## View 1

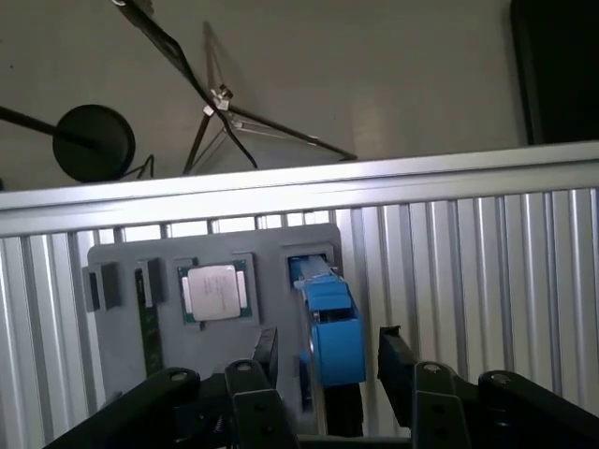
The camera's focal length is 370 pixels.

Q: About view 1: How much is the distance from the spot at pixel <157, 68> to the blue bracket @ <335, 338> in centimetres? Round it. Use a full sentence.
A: The spot at pixel <157, 68> and the blue bracket @ <335, 338> sit about 124 cm from each other.
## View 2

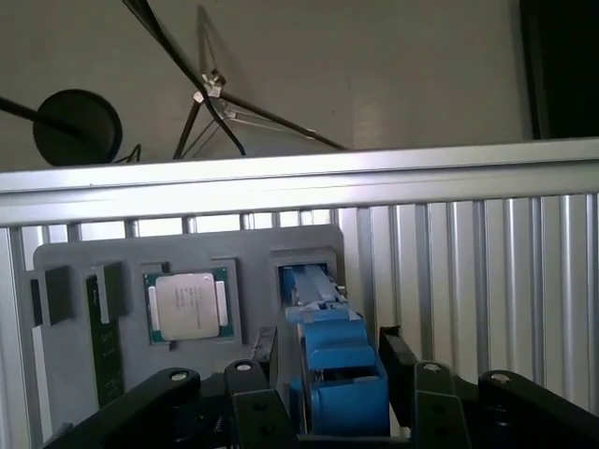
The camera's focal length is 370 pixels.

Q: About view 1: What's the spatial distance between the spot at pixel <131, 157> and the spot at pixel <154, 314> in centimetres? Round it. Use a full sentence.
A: The vector from the spot at pixel <131, 157> to the spot at pixel <154, 314> has a length of 98 cm.
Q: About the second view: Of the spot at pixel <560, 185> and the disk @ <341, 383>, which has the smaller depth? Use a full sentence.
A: Weighing the spot at pixel <560, 185> against the disk @ <341, 383> for camera distance, the nearer is the disk @ <341, 383>.
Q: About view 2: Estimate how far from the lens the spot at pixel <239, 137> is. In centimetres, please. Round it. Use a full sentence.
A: Looking through the camera, the spot at pixel <239, 137> is about 109 cm away.
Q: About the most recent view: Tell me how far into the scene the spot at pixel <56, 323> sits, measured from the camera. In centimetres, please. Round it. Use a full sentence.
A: The distance from the camera to the spot at pixel <56, 323> is 24 cm.
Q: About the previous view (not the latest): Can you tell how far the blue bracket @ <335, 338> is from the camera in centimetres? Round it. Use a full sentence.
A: The photo places the blue bracket @ <335, 338> at a depth of 15 cm.
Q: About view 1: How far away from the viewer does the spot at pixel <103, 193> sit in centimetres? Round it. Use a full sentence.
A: The range from the camera to the spot at pixel <103, 193> is 31 cm.
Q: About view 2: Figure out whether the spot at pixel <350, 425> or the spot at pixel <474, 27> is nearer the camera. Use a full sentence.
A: Measured from the camera, the closer of the spot at pixel <474, 27> and the spot at pixel <350, 425> is the spot at pixel <350, 425>.
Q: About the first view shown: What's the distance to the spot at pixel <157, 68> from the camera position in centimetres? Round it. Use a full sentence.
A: Relative to the camera, the spot at pixel <157, 68> sits at a depth of 116 cm.
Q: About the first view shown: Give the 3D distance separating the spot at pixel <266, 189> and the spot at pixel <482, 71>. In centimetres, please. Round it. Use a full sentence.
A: The vector from the spot at pixel <266, 189> to the spot at pixel <482, 71> has a length of 114 cm.
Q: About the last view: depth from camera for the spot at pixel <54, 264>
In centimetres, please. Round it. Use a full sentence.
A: The spot at pixel <54, 264> appears at a camera distance of 25 cm.
